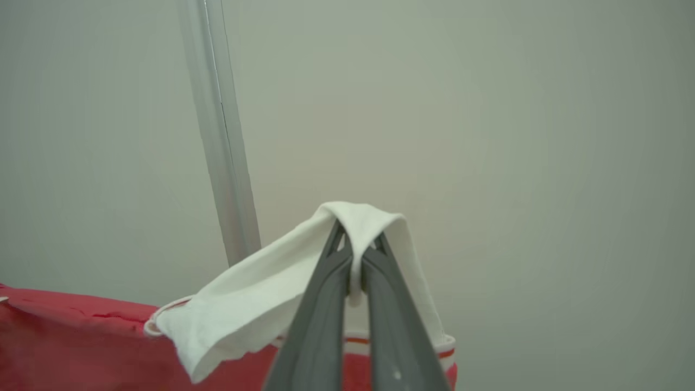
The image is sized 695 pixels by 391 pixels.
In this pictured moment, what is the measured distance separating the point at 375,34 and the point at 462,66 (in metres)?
0.129

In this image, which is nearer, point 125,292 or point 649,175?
point 649,175

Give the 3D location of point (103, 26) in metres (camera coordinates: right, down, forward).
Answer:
(-0.432, -0.298, 0.446)

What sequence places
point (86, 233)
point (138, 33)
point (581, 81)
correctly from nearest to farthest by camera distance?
point (581, 81), point (138, 33), point (86, 233)

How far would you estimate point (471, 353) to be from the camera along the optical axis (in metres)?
0.450

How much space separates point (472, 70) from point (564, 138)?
15.4cm

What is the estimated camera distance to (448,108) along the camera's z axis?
37.6cm

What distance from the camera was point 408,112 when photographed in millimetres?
387

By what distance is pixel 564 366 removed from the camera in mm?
424

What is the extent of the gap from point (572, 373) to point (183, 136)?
77.2 centimetres

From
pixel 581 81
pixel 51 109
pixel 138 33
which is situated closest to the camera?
pixel 581 81

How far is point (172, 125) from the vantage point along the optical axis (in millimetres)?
465

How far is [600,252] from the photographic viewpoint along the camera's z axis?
37.7cm

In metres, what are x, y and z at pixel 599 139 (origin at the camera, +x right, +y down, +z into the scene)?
(0.337, -0.075, 0.348)

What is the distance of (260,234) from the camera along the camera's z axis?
0.479m

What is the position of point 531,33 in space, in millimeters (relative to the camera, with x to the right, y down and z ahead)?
(238, -211, 339)

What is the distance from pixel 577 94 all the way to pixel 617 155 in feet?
0.329

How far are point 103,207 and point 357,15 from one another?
2.020 feet

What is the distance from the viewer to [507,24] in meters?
0.342

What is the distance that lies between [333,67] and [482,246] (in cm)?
35.2

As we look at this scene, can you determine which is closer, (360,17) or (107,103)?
(360,17)

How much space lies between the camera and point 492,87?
360 millimetres

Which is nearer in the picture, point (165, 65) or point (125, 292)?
point (165, 65)
